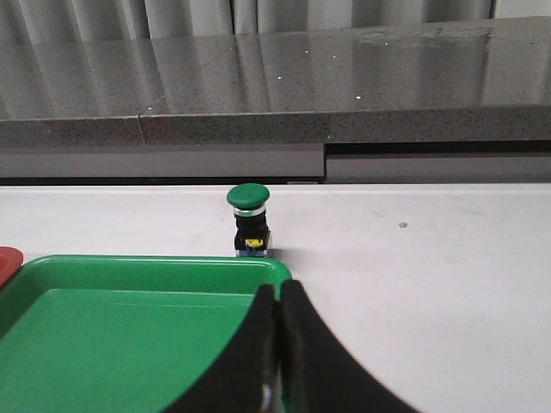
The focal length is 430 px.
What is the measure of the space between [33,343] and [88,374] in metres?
0.066

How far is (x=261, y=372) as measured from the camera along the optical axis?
0.074 metres

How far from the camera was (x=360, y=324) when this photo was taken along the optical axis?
0.348 meters

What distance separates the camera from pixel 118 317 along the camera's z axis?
14.71 inches

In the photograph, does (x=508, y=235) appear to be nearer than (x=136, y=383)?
No

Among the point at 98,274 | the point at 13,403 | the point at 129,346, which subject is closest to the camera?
the point at 13,403

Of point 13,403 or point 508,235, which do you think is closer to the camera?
point 13,403

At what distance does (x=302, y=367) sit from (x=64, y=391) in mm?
299

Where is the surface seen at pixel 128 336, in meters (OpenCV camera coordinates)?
(-0.117, 0.104, 0.353)

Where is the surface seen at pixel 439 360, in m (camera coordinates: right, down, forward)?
(0.116, 0.109, 0.314)

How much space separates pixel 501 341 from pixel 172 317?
0.838 feet

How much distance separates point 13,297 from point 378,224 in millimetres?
352

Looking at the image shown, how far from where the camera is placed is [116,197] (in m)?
0.564

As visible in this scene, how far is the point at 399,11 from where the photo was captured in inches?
42.27

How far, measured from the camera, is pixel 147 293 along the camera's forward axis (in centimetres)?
39.7

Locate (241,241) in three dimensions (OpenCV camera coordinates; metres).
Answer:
(-0.031, 0.032, 0.397)

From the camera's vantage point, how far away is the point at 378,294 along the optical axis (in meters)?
0.376

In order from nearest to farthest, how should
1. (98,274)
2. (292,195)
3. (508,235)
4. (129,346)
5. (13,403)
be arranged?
(13,403), (129,346), (98,274), (508,235), (292,195)

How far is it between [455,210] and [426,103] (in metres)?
0.128

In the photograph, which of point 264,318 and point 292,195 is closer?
point 264,318

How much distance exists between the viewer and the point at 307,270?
16.19 inches

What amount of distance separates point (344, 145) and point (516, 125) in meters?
0.189

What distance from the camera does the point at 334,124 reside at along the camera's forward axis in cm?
50.6
